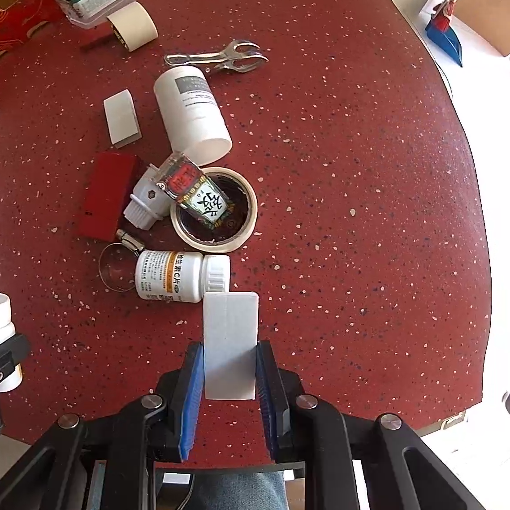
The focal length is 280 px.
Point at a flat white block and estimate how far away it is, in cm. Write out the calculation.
Position in the image: (231, 343)
Edges: (204, 346), (256, 346)
Size in the image = 256 - 204 = 52 px
Actual size ≈ 2.3 cm
Depth = focal length * actual size / size in the image = 280 * 2.3 / 52 = 12.4 cm
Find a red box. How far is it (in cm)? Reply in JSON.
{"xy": [106, 196], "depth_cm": 20.6}
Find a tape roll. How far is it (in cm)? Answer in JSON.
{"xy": [251, 213], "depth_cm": 19.5}
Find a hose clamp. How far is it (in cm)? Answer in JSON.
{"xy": [118, 267], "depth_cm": 21.9}
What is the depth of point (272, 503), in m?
0.26
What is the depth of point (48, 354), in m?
0.22
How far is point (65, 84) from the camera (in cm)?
21.0
